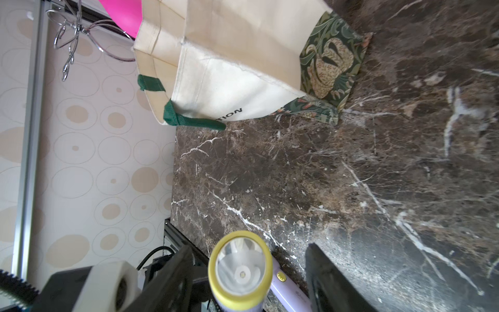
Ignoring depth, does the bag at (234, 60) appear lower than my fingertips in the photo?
No.

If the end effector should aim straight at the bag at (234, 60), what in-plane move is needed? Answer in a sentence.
For a straight-on approach to the bag, shift the end effector 14 mm left and 89 mm up.

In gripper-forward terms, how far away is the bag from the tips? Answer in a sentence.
The gripper's remaining advance to be level with the bag is 120 mm.

